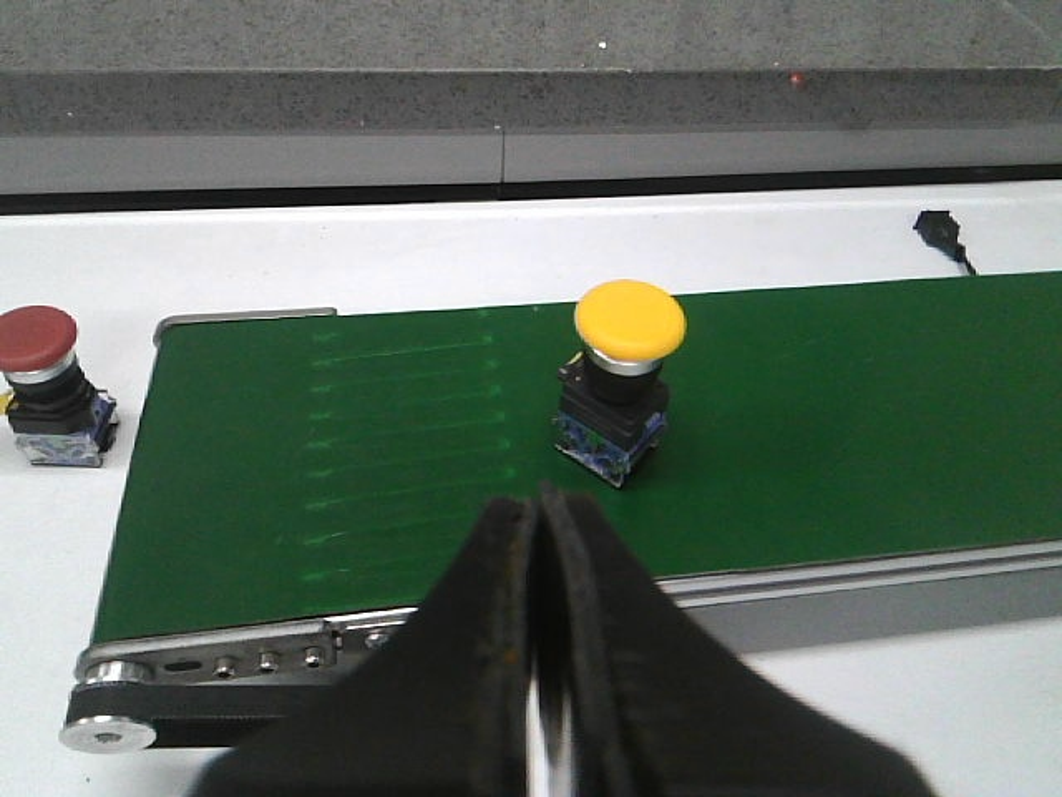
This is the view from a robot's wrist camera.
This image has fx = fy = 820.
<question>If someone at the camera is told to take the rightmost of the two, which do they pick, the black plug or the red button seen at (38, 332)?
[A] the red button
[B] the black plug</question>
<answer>[B]</answer>
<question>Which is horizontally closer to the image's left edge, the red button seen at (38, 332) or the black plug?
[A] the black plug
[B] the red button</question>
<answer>[B]</answer>
